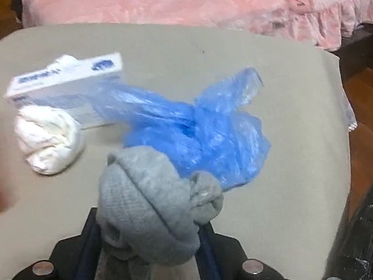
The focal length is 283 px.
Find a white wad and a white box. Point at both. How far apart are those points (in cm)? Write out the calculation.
White wad: at (50, 141), depth ≈ 20.2 cm
White box: at (64, 81), depth ≈ 21.5 cm
Offset in the image plane ≈ 4.8 cm
Depth offset = 21.5 − 20.2 = 1.3 cm
Total distance = √(offset in the image plane² + depth offset²) = √(4.8² + 1.3²) = 5.0 cm
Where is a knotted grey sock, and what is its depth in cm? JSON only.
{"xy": [147, 206], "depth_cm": 8.5}
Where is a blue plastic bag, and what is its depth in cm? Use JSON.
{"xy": [193, 128], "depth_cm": 18.6}
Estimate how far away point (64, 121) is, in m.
0.20
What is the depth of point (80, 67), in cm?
22.4
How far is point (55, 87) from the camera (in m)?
0.22
